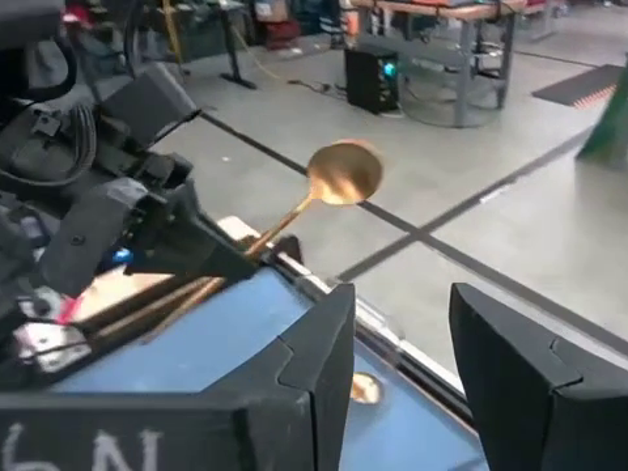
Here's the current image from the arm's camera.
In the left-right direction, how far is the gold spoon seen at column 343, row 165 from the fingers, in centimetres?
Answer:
Left: 3.0 cm.
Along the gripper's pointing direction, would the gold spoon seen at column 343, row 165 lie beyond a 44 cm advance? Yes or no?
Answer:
No.
